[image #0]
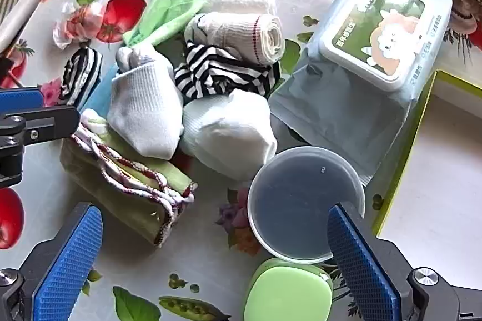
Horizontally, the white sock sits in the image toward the left.
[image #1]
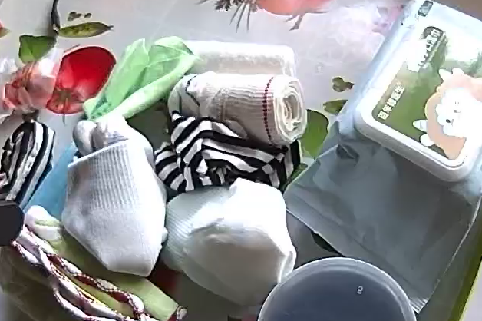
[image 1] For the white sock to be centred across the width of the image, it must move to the right.
